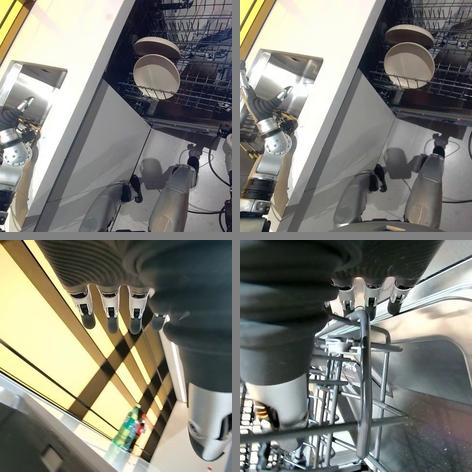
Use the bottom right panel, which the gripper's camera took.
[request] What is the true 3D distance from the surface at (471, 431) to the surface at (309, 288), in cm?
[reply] It's about 19.6 cm.
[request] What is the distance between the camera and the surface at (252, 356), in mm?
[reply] The surface at (252, 356) sits about 64 mm away.
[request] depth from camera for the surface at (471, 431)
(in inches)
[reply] It's roughly 6.1 in from the lens.
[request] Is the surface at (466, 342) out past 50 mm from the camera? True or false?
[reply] True
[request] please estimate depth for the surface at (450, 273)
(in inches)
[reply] Roughly 5.6 in from the viewpoint.
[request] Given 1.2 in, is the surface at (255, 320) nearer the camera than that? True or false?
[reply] False
